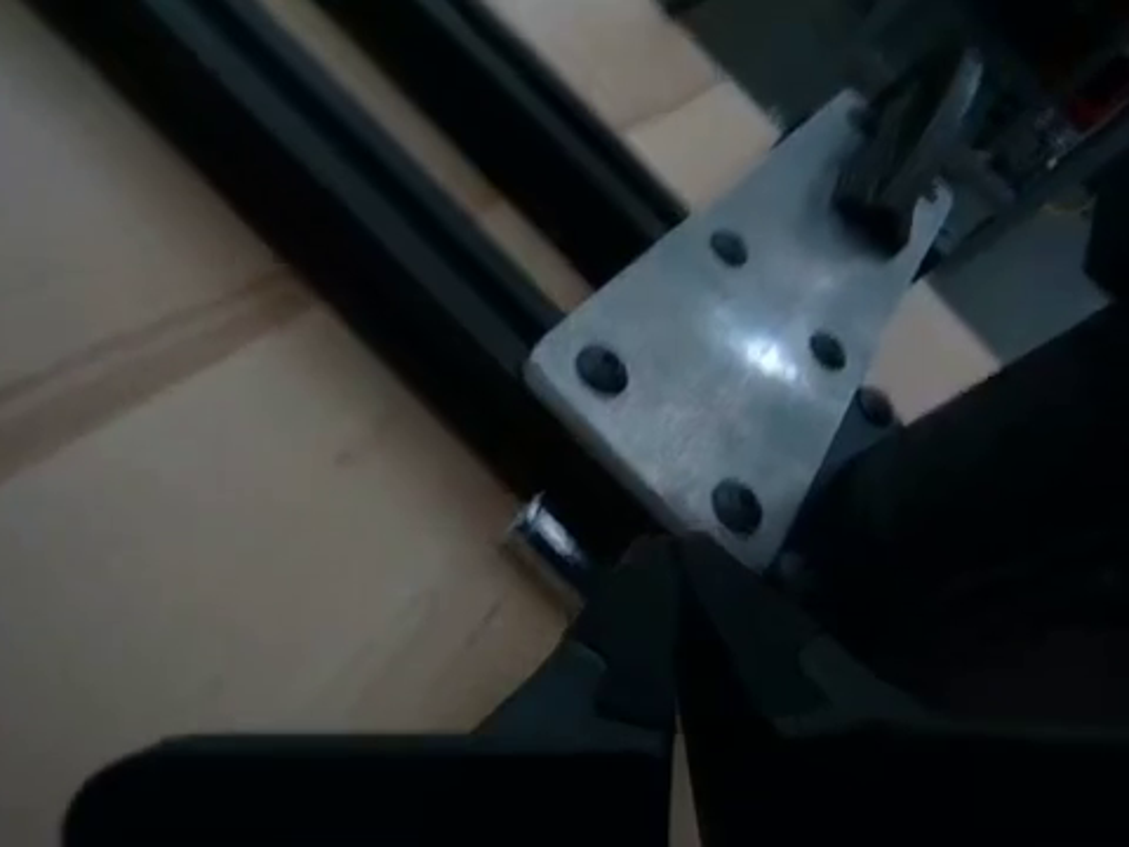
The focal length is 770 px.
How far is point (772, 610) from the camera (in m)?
0.078
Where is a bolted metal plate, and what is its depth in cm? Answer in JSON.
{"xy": [727, 408], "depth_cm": 12.9}
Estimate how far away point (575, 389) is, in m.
0.114
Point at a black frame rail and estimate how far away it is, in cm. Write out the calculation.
Pixel: (295, 154)
Edges: (316, 288), (427, 179)
Apparent size = √((427 − 316)² + (288 − 179)²) = 156 px
True size ≈ 2.5 cm
Depth = focal length × true size ÷ apparent size = 770 × 2.5 ÷ 156 = 12.3 cm
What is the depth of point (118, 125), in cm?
11.7
